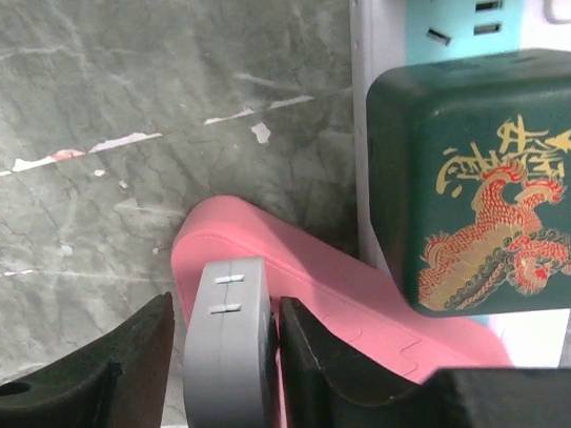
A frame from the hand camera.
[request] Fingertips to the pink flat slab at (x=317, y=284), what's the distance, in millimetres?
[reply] From the end effector fingertips to the pink flat slab at (x=317, y=284) it is 30 millimetres.
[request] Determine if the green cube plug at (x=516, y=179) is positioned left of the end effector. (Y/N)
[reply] N
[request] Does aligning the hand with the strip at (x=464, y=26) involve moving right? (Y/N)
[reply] Y
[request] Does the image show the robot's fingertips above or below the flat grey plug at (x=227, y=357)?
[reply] The robot's fingertips appear above the flat grey plug at (x=227, y=357) in the image.
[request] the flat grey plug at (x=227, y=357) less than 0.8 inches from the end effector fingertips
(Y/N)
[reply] N
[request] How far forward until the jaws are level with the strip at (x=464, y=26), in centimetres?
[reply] The gripper's remaining advance to be level with the strip at (x=464, y=26) is 5.9 centimetres.
